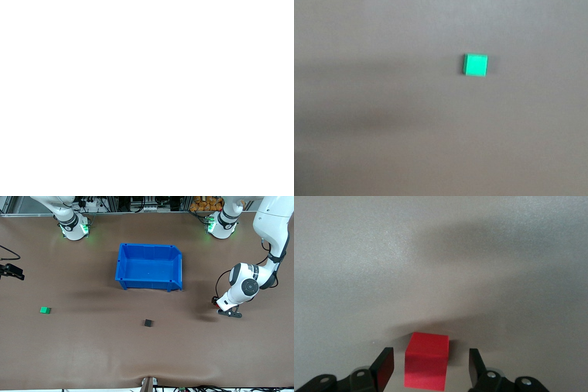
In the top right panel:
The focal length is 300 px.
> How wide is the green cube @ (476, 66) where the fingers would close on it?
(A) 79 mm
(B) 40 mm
B
